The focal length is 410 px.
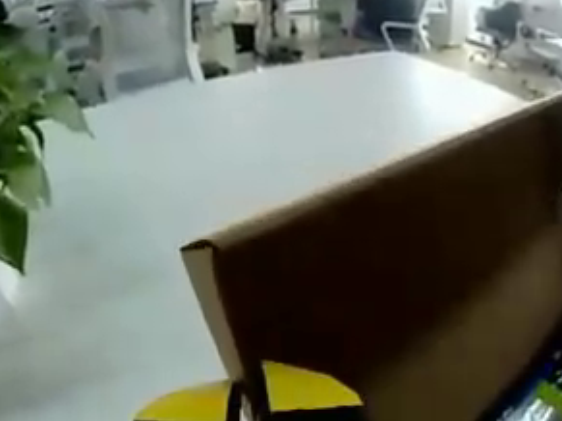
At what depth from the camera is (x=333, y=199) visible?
136 mm

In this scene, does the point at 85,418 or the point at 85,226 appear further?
the point at 85,226

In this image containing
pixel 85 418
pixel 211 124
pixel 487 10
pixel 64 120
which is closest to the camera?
pixel 85 418

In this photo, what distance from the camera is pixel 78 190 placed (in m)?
0.545

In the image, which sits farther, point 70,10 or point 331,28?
point 331,28

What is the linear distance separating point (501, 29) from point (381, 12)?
2140 mm

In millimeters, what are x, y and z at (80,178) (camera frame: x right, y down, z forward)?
(-304, -47, 571)

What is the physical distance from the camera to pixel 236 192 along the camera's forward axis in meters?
0.546

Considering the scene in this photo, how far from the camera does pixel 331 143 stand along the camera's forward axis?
0.663 m

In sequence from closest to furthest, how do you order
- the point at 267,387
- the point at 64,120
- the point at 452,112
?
1. the point at 267,387
2. the point at 64,120
3. the point at 452,112

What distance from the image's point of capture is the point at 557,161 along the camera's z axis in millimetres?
236

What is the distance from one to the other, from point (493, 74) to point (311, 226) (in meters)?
4.425

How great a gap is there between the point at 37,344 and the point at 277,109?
0.605 metres

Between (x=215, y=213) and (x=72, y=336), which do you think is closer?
(x=72, y=336)

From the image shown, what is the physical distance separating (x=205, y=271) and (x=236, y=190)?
44.0 cm

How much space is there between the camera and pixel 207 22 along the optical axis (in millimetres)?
4724

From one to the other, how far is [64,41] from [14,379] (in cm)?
279.3

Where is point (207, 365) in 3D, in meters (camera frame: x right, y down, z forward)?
(-0.060, 0.133, 0.329)

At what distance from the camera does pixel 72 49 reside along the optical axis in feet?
8.025

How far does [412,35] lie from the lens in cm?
287.6

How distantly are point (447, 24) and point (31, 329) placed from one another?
511.6 centimetres

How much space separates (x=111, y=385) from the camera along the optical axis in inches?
11.96

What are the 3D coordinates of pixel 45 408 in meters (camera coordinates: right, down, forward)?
(-0.192, 0.170, 0.274)
